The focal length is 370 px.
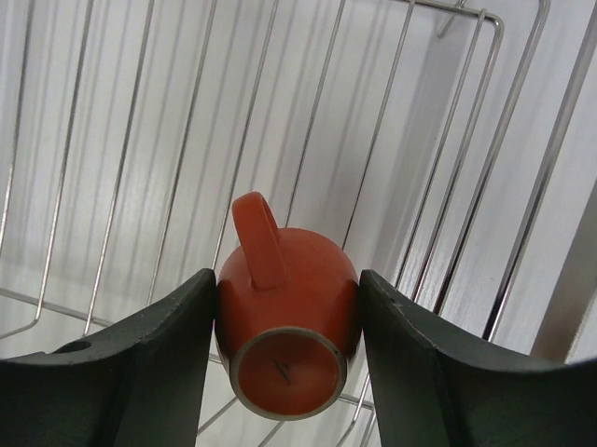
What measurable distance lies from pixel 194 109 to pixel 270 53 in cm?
5.1

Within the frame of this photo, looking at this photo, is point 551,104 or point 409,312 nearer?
point 409,312

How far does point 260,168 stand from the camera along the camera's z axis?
0.201 m

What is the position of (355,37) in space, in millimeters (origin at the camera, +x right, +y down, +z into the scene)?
(30, -98, 187)

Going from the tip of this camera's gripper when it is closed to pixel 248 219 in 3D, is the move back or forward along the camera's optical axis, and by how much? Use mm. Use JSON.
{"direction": "back", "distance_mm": 24}

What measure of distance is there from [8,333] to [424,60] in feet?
0.978

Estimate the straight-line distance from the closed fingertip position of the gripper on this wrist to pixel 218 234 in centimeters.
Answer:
7.4

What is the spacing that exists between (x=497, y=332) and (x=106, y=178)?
0.786 ft

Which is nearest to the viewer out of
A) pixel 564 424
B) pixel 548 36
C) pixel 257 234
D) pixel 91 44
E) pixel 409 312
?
pixel 564 424

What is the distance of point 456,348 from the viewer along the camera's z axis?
73 millimetres

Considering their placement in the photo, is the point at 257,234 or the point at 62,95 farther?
the point at 62,95

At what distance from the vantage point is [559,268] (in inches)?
7.58

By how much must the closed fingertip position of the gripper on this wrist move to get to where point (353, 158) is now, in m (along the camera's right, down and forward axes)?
(0.033, -0.057, 0.047)

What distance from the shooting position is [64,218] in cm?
21.9

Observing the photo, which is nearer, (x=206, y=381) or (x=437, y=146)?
(x=437, y=146)

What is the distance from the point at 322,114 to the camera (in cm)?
19.5

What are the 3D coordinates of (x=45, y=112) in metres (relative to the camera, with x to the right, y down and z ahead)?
(-0.148, -0.067, 0.211)

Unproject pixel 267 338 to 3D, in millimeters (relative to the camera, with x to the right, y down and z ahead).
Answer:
(-10, 34, 112)

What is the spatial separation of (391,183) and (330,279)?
88 mm

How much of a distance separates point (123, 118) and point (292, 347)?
0.167 meters

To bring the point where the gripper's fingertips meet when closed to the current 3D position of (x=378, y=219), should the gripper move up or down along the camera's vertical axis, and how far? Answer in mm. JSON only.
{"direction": "up", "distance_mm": 24}

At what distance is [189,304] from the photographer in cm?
10.4

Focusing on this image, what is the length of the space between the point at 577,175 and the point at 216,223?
0.192 metres

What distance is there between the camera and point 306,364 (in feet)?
0.382

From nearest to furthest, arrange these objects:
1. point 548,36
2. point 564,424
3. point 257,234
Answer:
point 564,424 → point 257,234 → point 548,36

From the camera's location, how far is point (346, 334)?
0.121 m

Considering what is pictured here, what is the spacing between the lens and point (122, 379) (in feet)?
0.205
